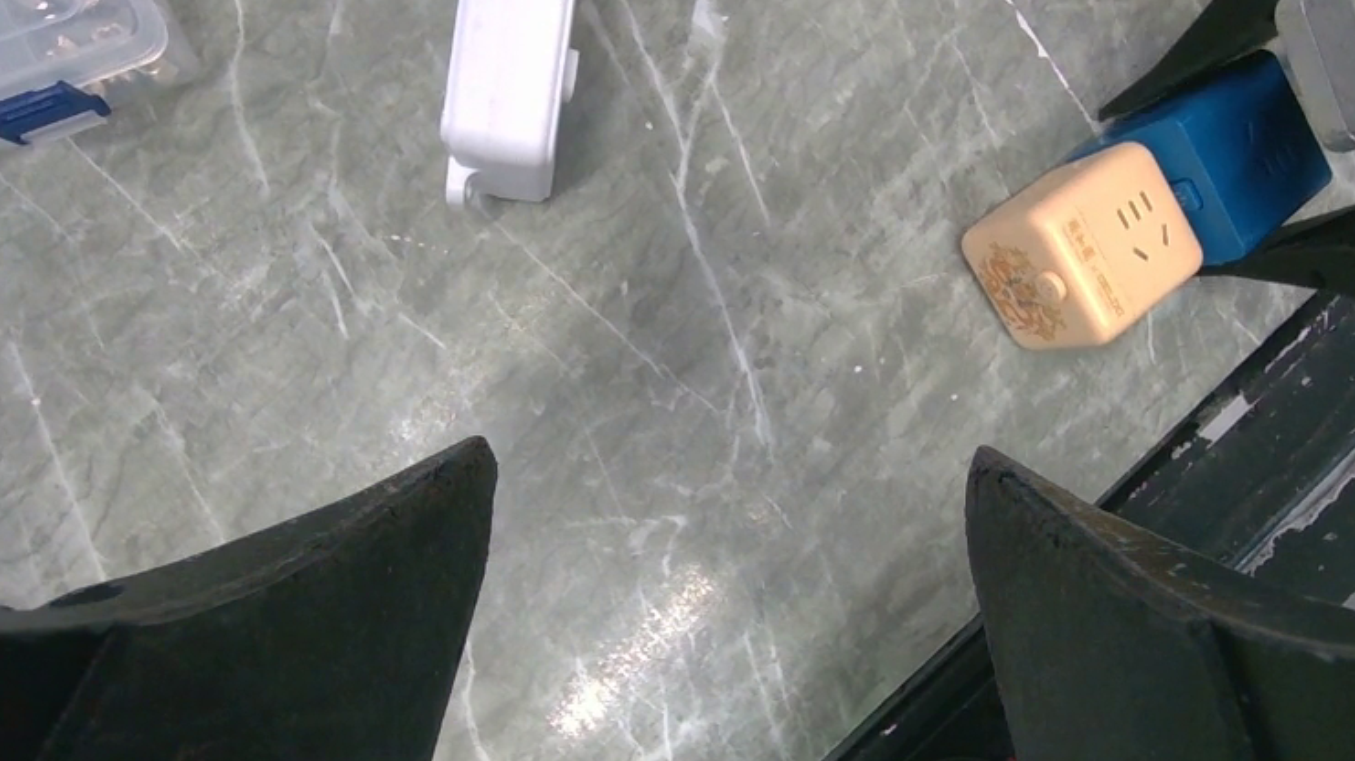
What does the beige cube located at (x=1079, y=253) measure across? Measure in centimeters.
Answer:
Something like 7.6cm.
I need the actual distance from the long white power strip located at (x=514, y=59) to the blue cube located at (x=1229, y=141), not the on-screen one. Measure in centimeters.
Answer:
Approximately 24.5cm.
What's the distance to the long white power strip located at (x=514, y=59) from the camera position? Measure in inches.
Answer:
Maybe 8.5in.
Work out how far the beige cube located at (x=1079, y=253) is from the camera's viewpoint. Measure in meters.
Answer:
Estimated at 0.275m.
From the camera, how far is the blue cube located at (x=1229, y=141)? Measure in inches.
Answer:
Roughly 11.1in.
